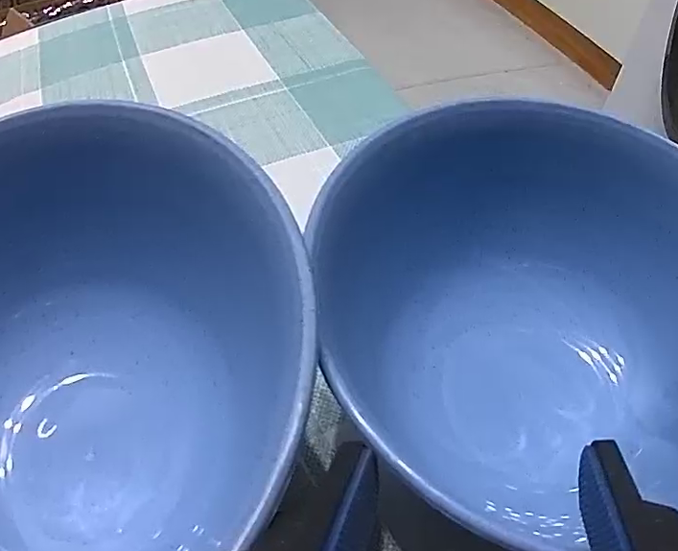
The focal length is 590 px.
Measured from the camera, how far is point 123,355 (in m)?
0.199

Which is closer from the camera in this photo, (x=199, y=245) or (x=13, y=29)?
(x=199, y=245)

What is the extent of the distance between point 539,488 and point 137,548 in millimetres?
139

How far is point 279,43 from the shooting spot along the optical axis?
38.5 centimetres

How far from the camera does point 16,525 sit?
0.552 feet

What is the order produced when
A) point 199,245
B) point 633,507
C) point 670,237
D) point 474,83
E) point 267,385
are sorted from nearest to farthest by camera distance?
point 633,507 → point 267,385 → point 199,245 → point 670,237 → point 474,83

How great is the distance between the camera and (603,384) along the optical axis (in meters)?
0.207

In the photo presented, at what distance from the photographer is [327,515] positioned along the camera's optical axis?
9.4 centimetres

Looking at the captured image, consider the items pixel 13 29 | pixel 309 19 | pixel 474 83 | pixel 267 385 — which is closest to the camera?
pixel 267 385

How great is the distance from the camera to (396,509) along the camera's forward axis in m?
0.193

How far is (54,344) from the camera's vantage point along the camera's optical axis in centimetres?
19.8

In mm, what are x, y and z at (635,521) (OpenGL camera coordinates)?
(45, -39, -79)

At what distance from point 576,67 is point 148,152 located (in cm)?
131.5

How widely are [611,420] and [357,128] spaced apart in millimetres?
208

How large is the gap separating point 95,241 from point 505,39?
133.1 centimetres

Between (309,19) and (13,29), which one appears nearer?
(309,19)

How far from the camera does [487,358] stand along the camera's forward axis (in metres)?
0.217

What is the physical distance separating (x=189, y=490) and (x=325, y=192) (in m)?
0.102

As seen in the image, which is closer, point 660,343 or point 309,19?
point 660,343

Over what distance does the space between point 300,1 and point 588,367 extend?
1.168 ft

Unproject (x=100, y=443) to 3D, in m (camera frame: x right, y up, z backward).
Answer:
(-0.086, -0.056, -0.188)

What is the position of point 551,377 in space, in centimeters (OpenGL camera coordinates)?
(8.1, -3.9, -21.2)

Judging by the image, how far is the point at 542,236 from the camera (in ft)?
0.731
